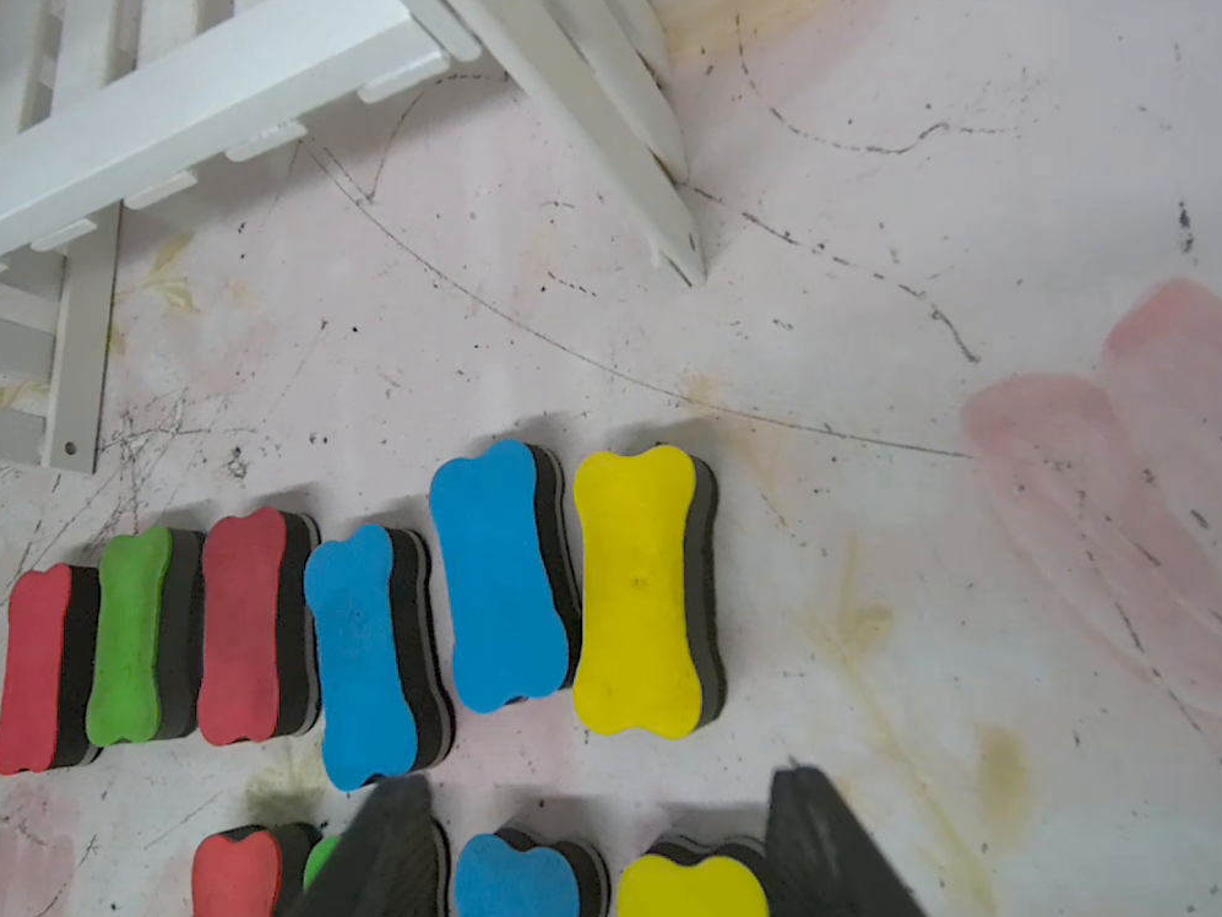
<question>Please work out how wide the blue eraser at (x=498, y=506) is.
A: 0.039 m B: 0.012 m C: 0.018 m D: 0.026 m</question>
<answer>A</answer>
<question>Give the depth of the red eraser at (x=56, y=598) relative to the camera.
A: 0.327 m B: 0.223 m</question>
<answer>A</answer>
